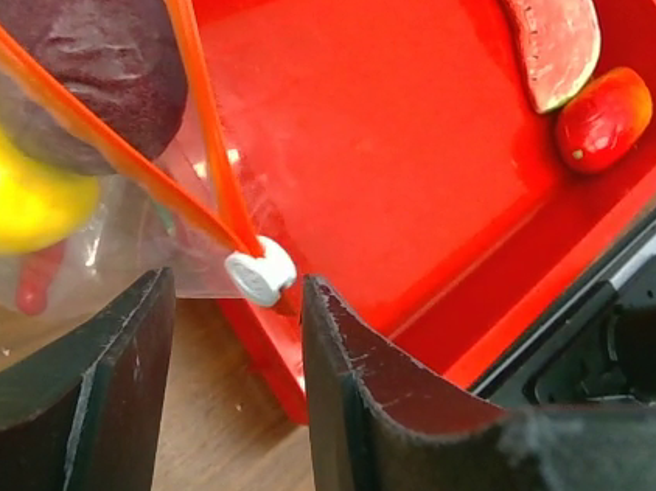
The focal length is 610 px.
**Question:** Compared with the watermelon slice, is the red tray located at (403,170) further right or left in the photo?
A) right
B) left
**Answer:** B) left

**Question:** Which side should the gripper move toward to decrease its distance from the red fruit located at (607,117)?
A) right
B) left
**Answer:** A) right

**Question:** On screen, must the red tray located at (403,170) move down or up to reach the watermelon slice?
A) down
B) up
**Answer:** B) up

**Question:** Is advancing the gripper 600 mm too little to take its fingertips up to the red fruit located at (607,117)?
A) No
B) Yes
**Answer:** A) No

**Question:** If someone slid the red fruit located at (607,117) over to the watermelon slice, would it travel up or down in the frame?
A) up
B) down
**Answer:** A) up

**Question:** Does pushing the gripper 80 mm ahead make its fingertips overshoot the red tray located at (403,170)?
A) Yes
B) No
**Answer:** B) No

